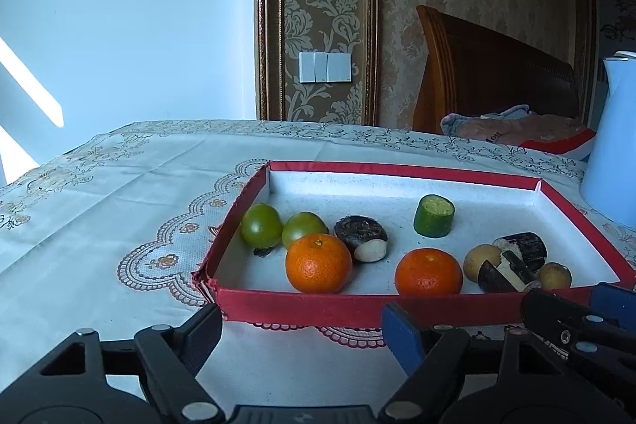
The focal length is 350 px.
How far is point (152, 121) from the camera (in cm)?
72.1
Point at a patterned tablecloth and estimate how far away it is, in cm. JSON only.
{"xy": [89, 215], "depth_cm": 32.4}
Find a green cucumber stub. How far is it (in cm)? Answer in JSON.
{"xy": [434, 215], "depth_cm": 27.1}
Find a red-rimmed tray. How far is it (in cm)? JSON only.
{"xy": [306, 309], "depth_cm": 18.9}
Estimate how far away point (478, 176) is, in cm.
33.7
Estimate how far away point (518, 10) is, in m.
1.336
